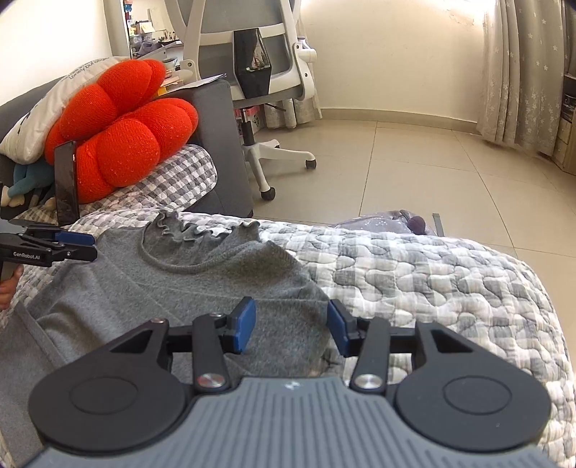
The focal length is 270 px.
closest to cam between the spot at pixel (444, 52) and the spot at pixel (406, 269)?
spot at pixel (406, 269)

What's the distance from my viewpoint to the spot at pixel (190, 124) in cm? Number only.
51.0

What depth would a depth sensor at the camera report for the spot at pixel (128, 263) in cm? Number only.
25.4

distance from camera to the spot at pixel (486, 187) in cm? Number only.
101.5

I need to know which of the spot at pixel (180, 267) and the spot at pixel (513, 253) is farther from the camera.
spot at pixel (513, 253)

